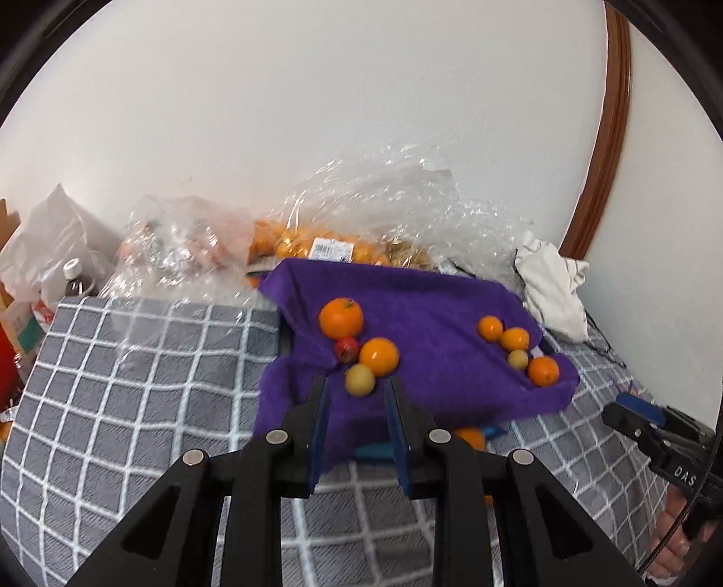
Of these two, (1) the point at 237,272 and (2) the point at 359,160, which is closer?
(1) the point at 237,272

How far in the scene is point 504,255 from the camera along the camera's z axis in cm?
48.1

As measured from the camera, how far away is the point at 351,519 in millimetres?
145

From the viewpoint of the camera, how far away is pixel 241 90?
289mm

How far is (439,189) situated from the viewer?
0.440 meters

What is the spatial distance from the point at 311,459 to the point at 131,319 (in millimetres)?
263

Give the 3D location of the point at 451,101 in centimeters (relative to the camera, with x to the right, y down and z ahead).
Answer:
(16.4, -36.8, 35.8)

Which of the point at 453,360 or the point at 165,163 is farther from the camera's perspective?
the point at 165,163

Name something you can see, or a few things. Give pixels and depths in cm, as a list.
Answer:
- yellow fruit (360, 380): 21.7 cm
- small red fruit (346, 349): 24.4 cm
- purple towel (429, 316): 34.2 cm
- checked quilt (135, 384): 17.7 cm

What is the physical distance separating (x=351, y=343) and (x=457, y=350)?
13.2 centimetres

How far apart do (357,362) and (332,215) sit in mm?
247

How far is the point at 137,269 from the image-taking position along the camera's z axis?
9.03 inches

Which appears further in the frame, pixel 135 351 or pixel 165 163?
pixel 165 163

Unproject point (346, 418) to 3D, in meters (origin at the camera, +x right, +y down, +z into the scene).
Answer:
(-0.007, 0.068, 0.172)

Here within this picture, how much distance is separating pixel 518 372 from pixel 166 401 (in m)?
0.354

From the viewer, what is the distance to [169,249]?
0.257 meters

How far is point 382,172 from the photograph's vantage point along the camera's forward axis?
0.405 metres

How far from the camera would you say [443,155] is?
1.386ft
